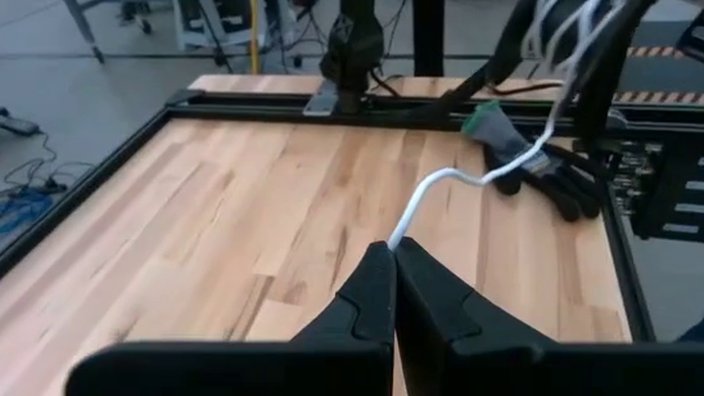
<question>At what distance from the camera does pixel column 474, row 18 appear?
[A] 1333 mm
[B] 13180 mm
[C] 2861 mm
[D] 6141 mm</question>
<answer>C</answer>
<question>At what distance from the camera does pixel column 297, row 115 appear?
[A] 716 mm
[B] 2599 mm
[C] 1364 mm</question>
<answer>A</answer>
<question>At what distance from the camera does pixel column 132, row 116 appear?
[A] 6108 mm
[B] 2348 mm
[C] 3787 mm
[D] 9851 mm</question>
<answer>B</answer>
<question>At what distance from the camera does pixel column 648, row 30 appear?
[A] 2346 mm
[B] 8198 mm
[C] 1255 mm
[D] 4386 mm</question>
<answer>A</answer>
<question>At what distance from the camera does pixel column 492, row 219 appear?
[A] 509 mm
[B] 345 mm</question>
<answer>A</answer>
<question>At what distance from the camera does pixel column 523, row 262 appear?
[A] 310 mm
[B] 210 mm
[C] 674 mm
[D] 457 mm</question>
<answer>D</answer>
